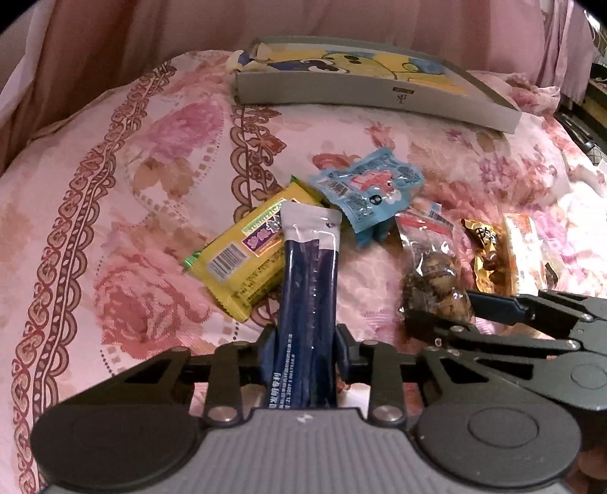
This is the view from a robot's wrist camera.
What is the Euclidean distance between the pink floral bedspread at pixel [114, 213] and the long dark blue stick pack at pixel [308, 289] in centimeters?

16.8 centimetres.

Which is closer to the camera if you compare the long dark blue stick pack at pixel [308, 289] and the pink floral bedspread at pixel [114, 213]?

The long dark blue stick pack.

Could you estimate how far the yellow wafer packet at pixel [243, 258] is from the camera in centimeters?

18.1 centimetres.

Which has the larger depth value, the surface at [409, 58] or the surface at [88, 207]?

The surface at [409, 58].

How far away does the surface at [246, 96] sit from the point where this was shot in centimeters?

23.8 centimetres.

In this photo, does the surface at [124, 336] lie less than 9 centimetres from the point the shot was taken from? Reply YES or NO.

NO.

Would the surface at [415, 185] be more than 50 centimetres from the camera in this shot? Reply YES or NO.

NO.

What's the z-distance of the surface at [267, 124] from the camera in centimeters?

23.0 centimetres.

